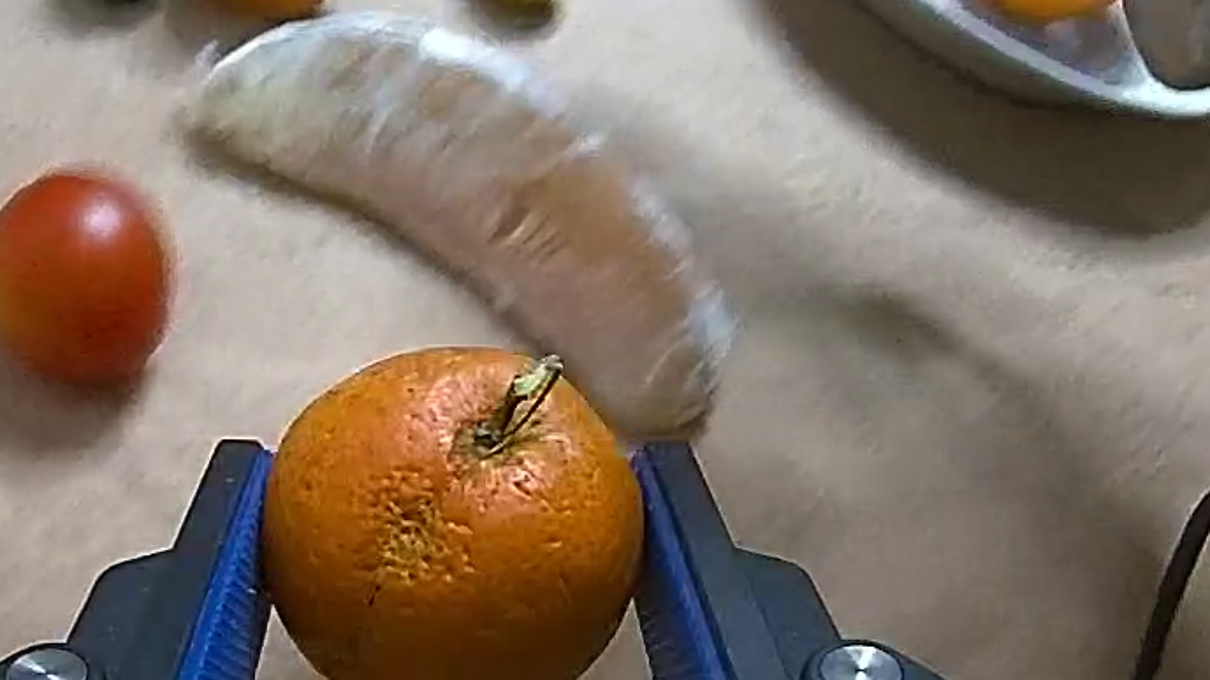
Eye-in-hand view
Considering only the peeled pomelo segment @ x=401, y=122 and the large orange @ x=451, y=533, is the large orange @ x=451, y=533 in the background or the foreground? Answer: the foreground
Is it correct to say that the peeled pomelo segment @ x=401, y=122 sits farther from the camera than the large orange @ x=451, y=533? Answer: yes
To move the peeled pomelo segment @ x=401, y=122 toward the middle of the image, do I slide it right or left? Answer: right
